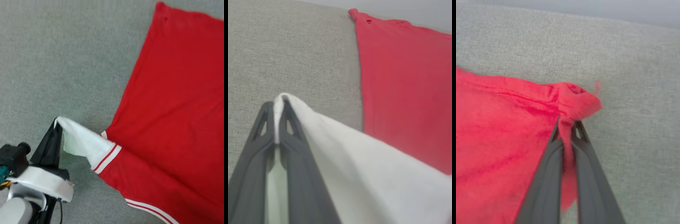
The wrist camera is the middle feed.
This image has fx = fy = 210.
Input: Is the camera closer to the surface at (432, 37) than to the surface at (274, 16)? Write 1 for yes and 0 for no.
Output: 0
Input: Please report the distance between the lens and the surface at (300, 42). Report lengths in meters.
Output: 0.252 m
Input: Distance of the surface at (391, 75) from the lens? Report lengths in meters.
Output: 0.264 m
